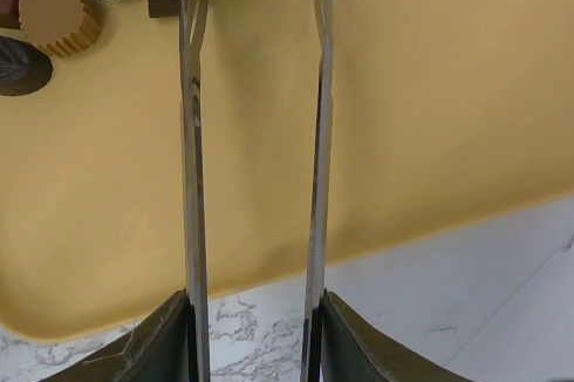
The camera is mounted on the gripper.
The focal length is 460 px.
Which way to the yellow tray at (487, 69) from the tool tip, left or right?
Answer: right
find the forward offset of the yellow tray from the fingertips along the gripper's axis
Measure in meters. Number only.
Answer: 0.098
